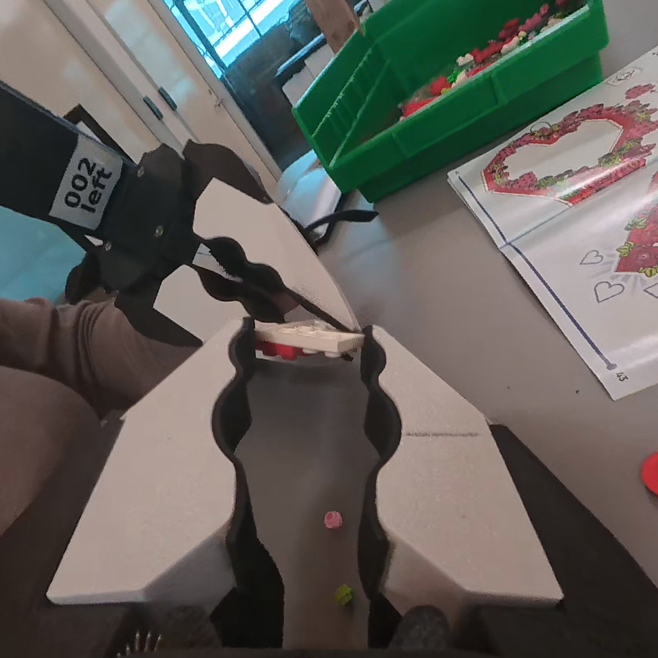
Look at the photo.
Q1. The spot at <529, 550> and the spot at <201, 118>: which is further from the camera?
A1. The spot at <201, 118>.

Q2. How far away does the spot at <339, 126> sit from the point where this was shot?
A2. 44.2 centimeters.

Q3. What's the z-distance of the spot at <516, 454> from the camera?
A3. 8.6 centimeters.

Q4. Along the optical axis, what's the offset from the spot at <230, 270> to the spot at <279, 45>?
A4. 399.2 centimeters.

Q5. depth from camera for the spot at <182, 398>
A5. 9.9 centimeters.

